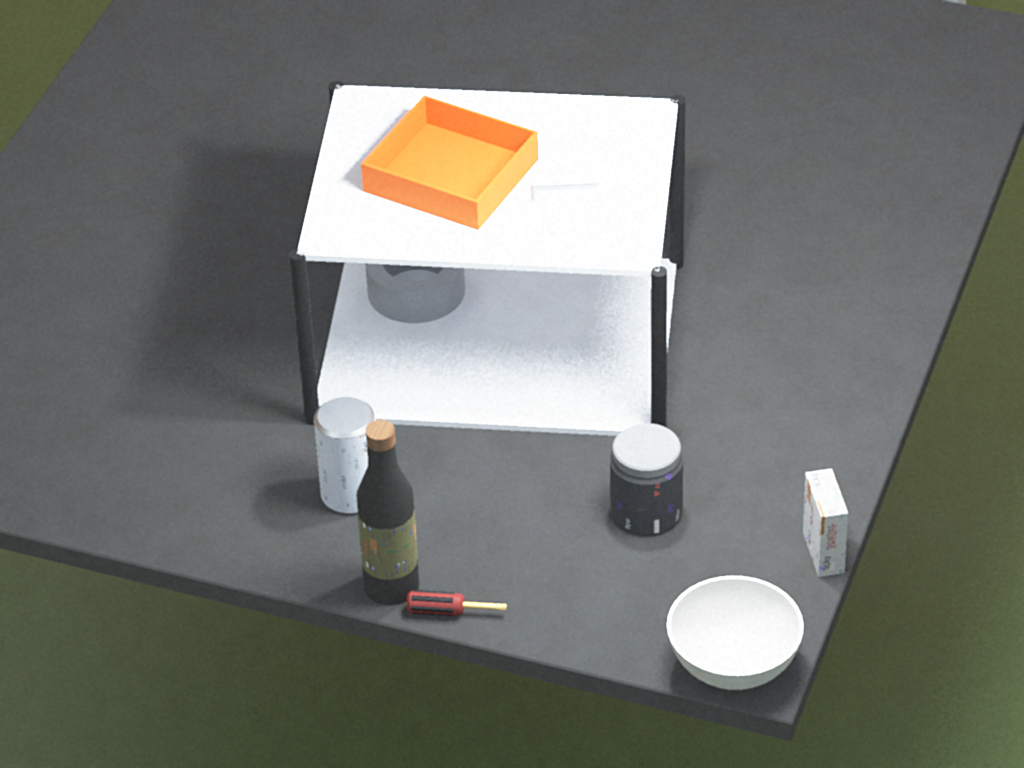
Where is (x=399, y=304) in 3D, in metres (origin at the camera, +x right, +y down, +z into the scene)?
(-0.130, -0.092, 3.876)

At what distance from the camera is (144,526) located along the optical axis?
3.67 meters

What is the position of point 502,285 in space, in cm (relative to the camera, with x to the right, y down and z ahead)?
(-1.1, -11.6, 393.8)

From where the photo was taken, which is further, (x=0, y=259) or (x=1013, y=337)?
(x=1013, y=337)

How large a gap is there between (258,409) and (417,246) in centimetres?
31.4

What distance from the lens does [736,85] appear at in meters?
4.22

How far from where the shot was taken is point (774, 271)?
3.96 m

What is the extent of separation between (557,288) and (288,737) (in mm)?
760

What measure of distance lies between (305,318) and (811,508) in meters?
0.59

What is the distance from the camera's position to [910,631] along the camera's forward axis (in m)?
4.41

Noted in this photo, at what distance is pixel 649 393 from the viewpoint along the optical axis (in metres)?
3.79

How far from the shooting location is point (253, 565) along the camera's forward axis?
11.885 feet

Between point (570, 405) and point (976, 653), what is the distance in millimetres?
871

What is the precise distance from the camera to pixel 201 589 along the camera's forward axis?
3.62m

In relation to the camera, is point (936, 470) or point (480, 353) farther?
point (936, 470)

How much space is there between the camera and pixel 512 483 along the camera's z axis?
3705mm

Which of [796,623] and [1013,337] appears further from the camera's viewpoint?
[1013,337]
